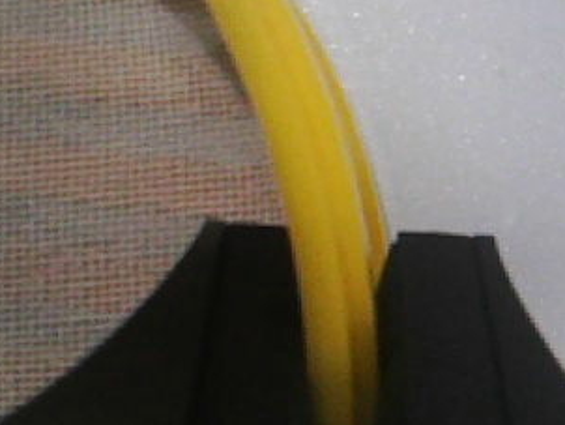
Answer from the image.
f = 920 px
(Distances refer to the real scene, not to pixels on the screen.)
distance from the point at (152, 384) to the point at (418, 219) is roughly 86 millimetres
distance from the point at (397, 263) to the point at (421, 0) is roughly 71 millimetres
distance from the point at (191, 42) to the point at (322, 171) is roughly 59 millimetres
In this image, the depth of the point at (418, 219) is roughly 162 millimetres.
